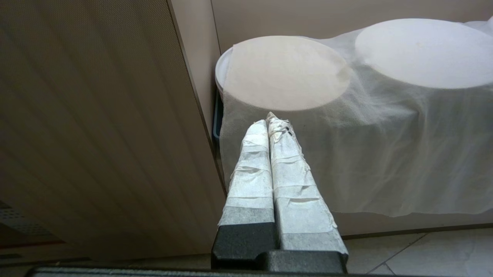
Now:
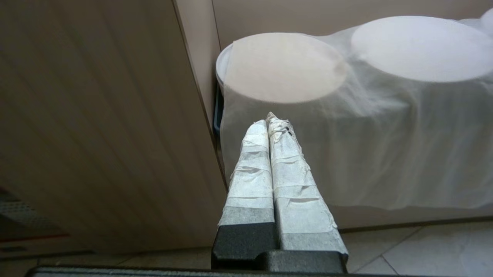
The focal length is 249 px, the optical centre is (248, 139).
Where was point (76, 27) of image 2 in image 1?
[66, 34]
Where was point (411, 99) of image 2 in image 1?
[417, 106]
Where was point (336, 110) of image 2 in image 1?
[339, 118]
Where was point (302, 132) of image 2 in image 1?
[305, 140]
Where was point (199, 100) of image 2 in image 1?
[197, 109]
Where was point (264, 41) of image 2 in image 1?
[264, 45]
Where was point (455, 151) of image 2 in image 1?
[462, 158]
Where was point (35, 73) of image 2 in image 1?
[25, 81]
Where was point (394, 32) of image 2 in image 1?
[399, 36]
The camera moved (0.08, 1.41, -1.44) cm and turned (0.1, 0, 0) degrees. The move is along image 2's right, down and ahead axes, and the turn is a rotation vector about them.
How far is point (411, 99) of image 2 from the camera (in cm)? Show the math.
Same point in image 1: (417, 106)
Lens distortion: small
With the camera's turn undone = (417, 106) rotated by (-0.1, 0, 0) degrees = (417, 106)
Shift in y = 106 - 99 = 7 px, too small to triangulate
Depth by eye ≈ 40.3 cm
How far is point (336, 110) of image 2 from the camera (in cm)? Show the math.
Same point in image 1: (339, 118)
Lens distortion: small
With the camera's turn undone = (339, 118) rotated by (-0.1, 0, 0) degrees = (339, 118)
Shift in y = 118 - 110 = 8 px, too small to triangulate
Depth by eye ≈ 39.8 cm
